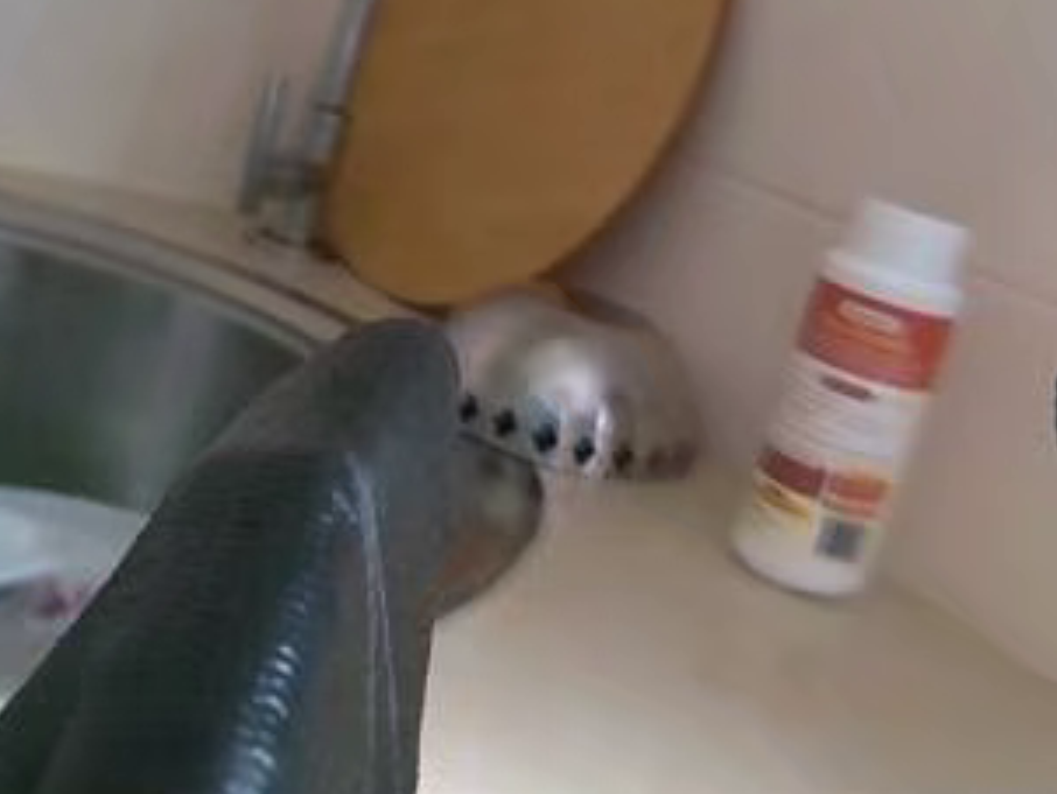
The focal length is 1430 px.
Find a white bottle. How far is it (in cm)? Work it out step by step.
Location: (852, 403)
Opposite edges: (790, 589), (915, 211)
Size in pixels = √((915 − 790)² + (589 − 211)²) = 398 px
Actual size ≈ 13.2 cm
Depth = focal length × actual size ÷ size in pixels = 1430 × 13.2 ÷ 398 = 47.4 cm
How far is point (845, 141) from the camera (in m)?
0.587
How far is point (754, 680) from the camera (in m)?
0.398
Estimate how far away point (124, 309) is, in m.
0.611
